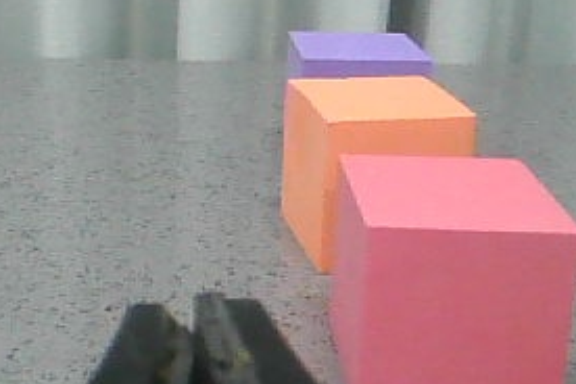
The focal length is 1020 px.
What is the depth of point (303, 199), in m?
0.408
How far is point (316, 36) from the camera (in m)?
0.518
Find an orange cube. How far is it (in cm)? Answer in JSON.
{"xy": [380, 115], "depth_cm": 38.1}
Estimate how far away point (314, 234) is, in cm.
39.5
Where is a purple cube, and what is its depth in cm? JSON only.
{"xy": [320, 53], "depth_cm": 48.2}
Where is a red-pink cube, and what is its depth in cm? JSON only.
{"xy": [460, 255], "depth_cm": 28.3}
